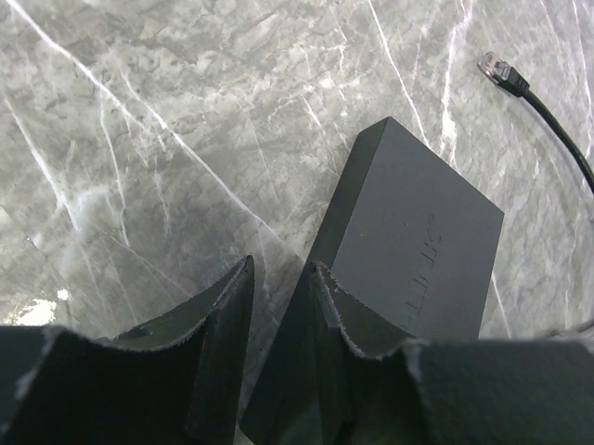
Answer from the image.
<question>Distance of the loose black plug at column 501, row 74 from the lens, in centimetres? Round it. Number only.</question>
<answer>28</answer>
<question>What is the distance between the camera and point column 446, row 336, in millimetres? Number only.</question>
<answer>182</answer>
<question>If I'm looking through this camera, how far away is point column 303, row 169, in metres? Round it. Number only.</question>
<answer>0.18</answer>
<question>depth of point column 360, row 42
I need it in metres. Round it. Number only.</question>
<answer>0.22</answer>
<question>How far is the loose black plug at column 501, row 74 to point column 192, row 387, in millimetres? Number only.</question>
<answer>313</answer>
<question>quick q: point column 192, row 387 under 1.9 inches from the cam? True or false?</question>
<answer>false</answer>
